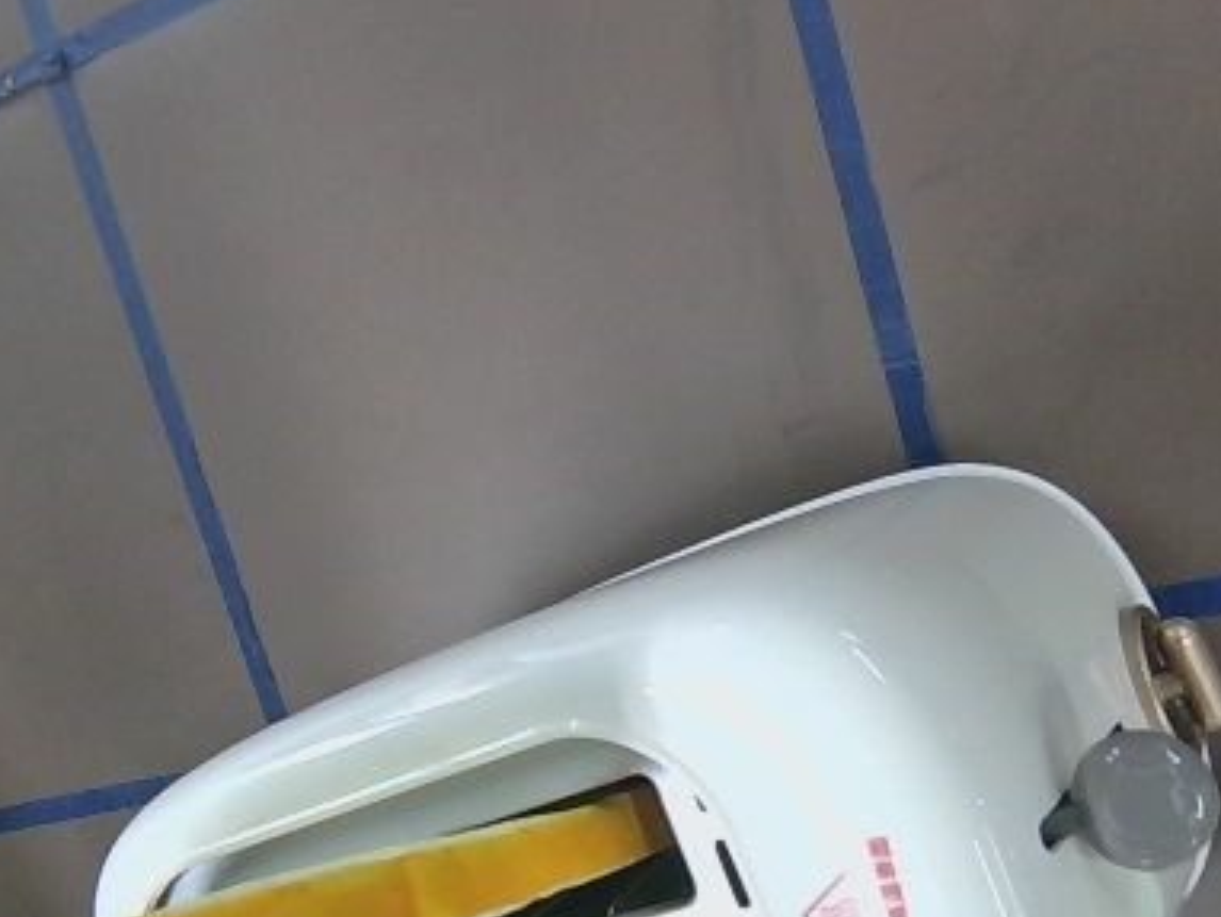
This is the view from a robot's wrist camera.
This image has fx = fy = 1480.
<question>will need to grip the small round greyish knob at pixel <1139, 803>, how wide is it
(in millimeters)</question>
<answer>24 mm.</answer>
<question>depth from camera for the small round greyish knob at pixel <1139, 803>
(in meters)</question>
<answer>0.25 m.</answer>
